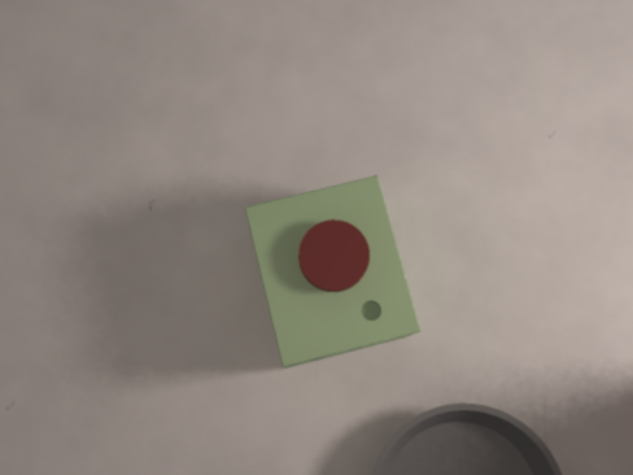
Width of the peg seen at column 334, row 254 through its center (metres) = 0.03
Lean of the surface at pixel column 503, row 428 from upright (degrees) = 23
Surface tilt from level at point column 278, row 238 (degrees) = 0
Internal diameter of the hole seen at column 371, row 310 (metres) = 0.01
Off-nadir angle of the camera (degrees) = 10
